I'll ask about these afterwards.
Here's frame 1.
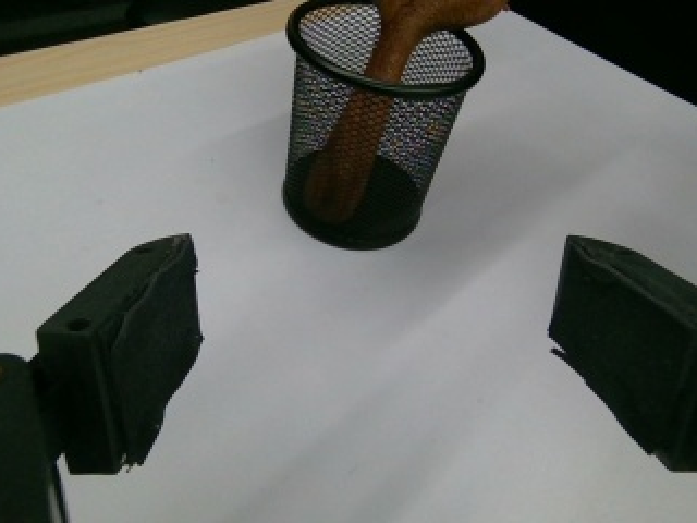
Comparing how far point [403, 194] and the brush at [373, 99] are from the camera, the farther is point [403, 194].
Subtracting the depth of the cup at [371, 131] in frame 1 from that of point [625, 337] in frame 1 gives -12 centimeters.
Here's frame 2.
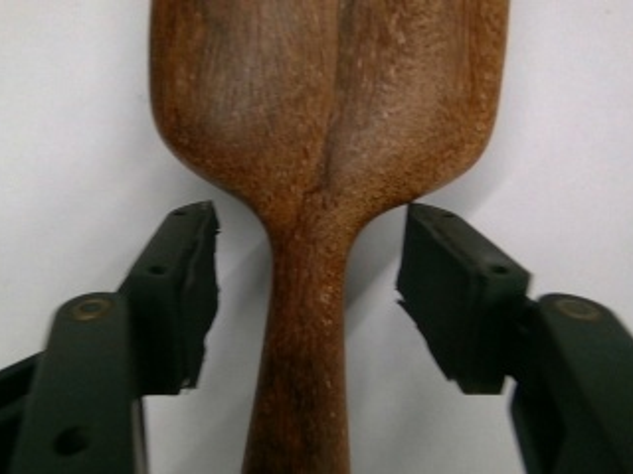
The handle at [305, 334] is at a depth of 10 centimeters.
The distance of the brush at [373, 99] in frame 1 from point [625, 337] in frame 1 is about 14 centimeters.
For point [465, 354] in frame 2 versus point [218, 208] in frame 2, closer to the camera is point [465, 354] in frame 2.
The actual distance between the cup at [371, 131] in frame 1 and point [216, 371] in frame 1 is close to 12 centimeters.
